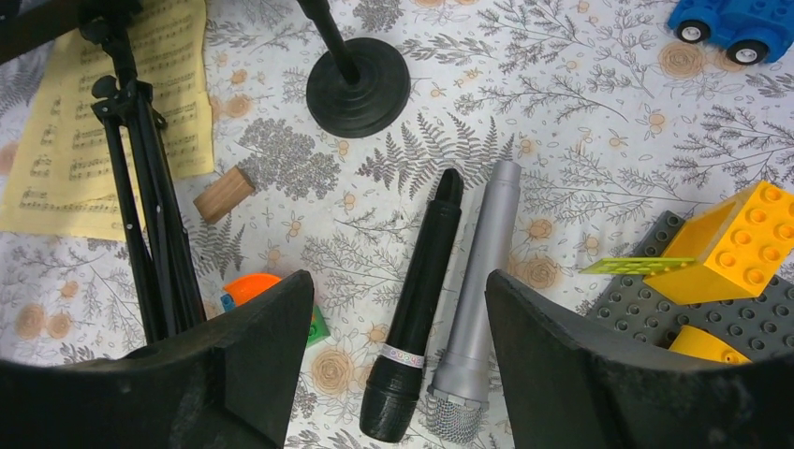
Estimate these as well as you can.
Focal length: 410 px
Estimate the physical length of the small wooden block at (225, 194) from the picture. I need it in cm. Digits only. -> 6.2
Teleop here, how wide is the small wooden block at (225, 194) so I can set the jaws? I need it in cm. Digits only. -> 3.4
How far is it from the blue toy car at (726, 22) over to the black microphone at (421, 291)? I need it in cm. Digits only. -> 35.1
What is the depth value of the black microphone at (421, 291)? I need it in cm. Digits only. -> 34.1
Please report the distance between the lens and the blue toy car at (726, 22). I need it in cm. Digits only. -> 34.7
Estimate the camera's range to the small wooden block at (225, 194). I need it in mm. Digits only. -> 417
